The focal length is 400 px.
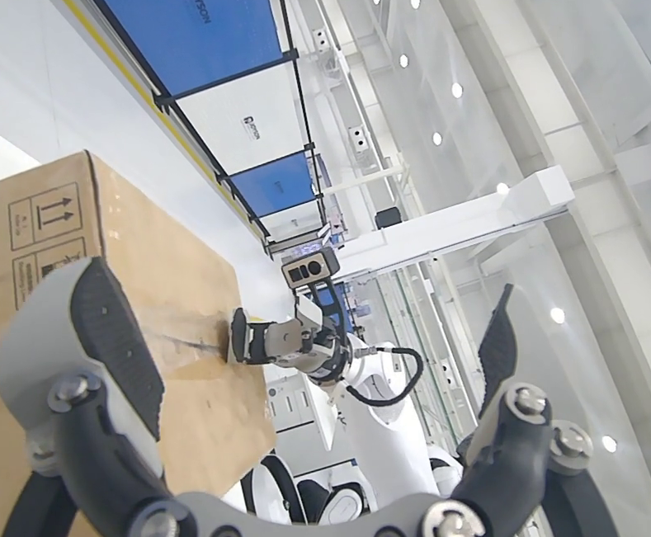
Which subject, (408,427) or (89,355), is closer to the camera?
(89,355)

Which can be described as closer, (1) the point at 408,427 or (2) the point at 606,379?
(1) the point at 408,427

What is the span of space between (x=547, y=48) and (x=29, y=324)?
10088mm

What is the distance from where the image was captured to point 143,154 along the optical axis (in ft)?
8.298

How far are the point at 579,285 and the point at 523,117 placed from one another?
3602 mm

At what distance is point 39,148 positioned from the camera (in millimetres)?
1430

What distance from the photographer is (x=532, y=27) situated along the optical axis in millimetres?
8038

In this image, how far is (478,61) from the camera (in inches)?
337.97

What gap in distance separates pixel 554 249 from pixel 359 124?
196.53 inches

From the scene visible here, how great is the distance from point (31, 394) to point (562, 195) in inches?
330.22

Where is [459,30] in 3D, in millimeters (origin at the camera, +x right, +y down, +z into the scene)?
(2992, -5332, 8783)

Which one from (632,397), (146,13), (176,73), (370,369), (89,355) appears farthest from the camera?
(632,397)

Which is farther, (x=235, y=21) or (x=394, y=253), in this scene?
(x=394, y=253)

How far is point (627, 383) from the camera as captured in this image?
7.474m

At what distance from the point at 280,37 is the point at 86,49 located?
53.57 inches

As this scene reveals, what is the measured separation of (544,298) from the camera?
8.641 meters

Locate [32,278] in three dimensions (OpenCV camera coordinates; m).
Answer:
(-0.183, 0.006, 0.233)

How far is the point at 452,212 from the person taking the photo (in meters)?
8.047

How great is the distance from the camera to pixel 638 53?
22.379 feet

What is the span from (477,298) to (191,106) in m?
8.262

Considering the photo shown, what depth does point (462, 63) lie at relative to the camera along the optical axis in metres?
8.742

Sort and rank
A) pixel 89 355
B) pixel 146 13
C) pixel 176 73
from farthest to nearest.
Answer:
pixel 176 73 → pixel 146 13 → pixel 89 355

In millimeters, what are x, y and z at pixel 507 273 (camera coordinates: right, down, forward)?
(4266, 120, 9403)
